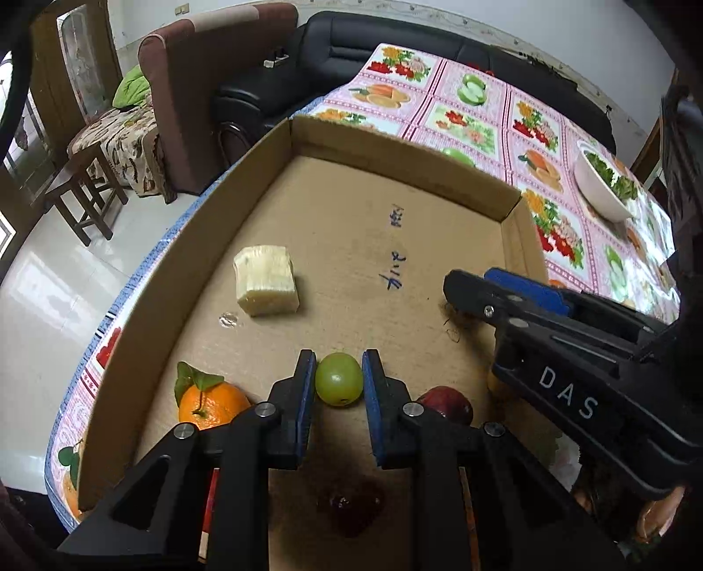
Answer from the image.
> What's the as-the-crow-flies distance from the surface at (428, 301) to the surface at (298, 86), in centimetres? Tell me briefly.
The 3D distance between the surface at (428, 301) and the surface at (298, 86) comes to 128.7 cm.
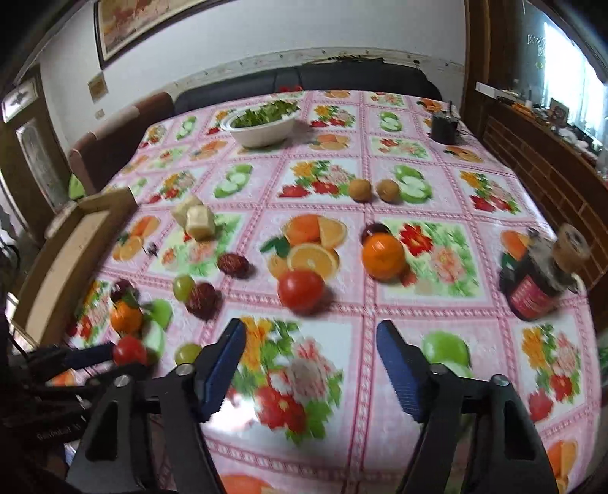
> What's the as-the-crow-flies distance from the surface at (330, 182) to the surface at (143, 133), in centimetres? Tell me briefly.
The 3D distance between the surface at (330, 182) and the surface at (143, 133) comes to 169.1 cm.
